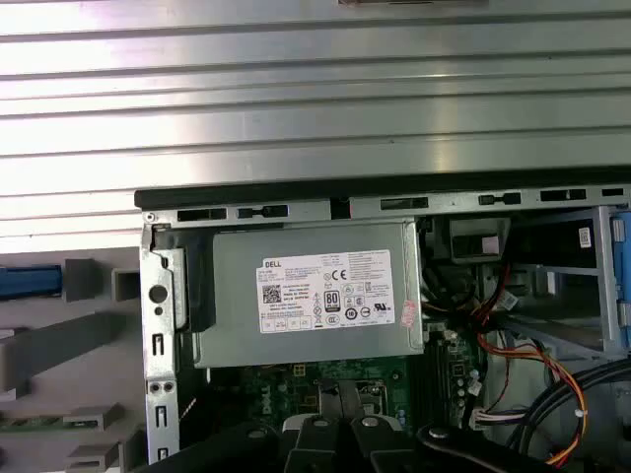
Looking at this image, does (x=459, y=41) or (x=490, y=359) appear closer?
(x=490, y=359)

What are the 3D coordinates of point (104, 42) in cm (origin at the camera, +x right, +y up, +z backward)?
(-21.0, 19.7, -38.3)

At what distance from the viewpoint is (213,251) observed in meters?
0.221

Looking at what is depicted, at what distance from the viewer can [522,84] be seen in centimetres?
39.3

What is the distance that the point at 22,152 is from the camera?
1.242 feet

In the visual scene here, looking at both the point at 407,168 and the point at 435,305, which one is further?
the point at 407,168

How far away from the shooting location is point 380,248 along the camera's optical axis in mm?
224

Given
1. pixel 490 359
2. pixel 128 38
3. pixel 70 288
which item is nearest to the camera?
pixel 70 288

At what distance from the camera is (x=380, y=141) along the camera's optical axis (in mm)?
388

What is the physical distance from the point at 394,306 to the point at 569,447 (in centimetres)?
20.4

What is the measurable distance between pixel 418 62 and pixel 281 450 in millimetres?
391

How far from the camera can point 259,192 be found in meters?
0.212

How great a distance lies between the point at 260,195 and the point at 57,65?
1.046 feet

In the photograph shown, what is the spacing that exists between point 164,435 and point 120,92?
32.7 centimetres

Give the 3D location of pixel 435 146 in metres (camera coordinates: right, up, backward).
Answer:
(0.119, 0.095, -0.389)

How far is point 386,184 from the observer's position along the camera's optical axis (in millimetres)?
214

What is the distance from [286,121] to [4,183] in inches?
11.13

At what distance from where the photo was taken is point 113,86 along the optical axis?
0.382 m

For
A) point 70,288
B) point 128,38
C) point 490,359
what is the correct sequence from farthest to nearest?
point 128,38
point 490,359
point 70,288

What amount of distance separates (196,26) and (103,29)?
9.3cm

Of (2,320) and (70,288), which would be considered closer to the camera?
(70,288)

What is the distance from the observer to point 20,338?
247 millimetres

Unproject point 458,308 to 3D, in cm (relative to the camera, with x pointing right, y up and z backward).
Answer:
(13.1, -6.2, -35.7)
